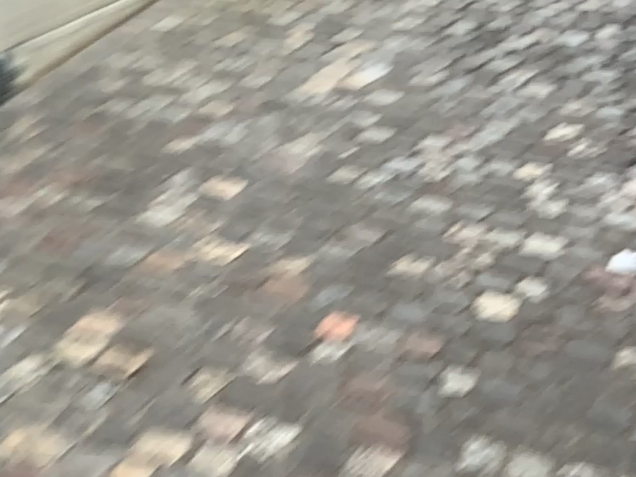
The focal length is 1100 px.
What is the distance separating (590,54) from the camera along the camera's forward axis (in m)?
3.76

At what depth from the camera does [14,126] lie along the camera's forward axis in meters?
3.33

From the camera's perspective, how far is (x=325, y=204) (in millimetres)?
2838

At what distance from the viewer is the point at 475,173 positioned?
118 inches

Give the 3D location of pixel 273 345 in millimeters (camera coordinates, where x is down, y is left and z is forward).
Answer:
(224, 93, 2310)

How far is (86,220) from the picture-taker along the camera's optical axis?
2.79 m

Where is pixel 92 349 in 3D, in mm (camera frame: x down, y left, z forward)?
(234, 474, 2297)

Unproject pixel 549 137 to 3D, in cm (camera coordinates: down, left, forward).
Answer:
(-29, -66, 318)

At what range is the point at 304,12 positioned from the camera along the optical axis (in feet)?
13.9

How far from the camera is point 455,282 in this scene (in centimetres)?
252

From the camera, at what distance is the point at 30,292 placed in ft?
8.17

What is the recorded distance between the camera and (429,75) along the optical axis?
3.61 metres

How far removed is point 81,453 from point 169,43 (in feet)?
7.30
